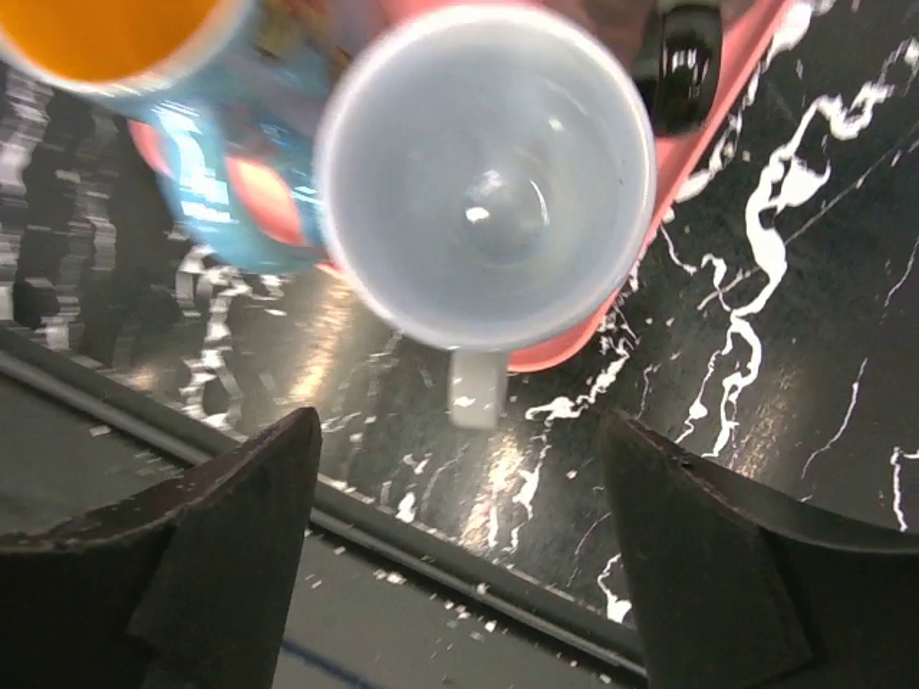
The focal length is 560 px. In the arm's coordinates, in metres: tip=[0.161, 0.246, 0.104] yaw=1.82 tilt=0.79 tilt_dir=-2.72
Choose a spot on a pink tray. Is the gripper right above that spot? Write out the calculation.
Pink tray: at (764, 22)
Spot straight below the gripper: (499, 375)
Error right in the image ≈ 0.101 m
Error up in the image ≈ 0.136 m
Image right, in the arm's axes = (cos(yaw), sin(yaw)) = (cos(1.82), sin(1.82)) = (-0.247, 0.969)
Image up, in the arm's axes = (-sin(yaw), cos(yaw)) = (-0.969, -0.247)
Move = error right * image right + error up * image up = 0.101 * (-0.247, 0.969) + 0.136 * (-0.969, -0.247) = (-0.157, 0.064) m
Goal = tip + move = (0.161, 0.246) + (-0.157, 0.064) = (0.004, 0.310) m
Distance to move = sqrt((-0.157)^2 + 0.064^2) = 0.170 m
Lined up (within 0.02 m)? 0.170 >= 0.02, so no
